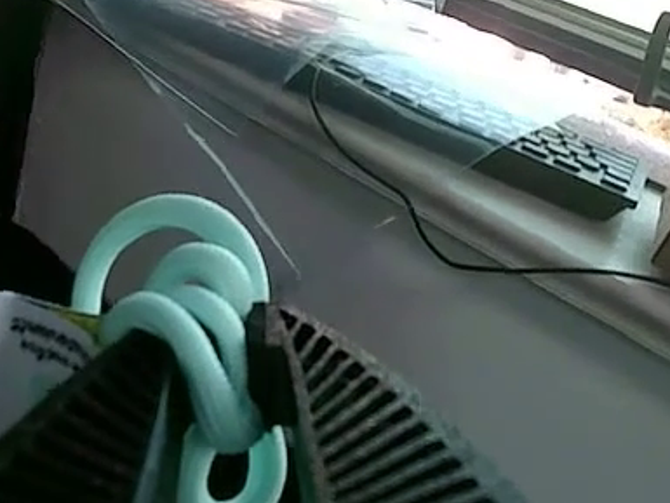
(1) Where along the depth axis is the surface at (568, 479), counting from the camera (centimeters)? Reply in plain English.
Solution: I'd say 46.4 centimetres.
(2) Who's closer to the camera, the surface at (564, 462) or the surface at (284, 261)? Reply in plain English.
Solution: The surface at (564, 462), by the look of it.
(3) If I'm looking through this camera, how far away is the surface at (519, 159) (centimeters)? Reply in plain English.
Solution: Its depth is about 45.1 centimetres.
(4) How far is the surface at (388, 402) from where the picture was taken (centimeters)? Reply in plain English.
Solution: Approximately 10.9 centimetres.
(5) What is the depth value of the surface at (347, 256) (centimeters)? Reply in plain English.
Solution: The surface at (347, 256) sits about 51.7 centimetres away.
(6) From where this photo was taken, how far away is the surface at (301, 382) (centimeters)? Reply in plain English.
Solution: I'd say 11.4 centimetres.
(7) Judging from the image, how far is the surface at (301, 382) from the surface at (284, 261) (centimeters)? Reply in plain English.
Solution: About 44.1 centimetres, straight-line.
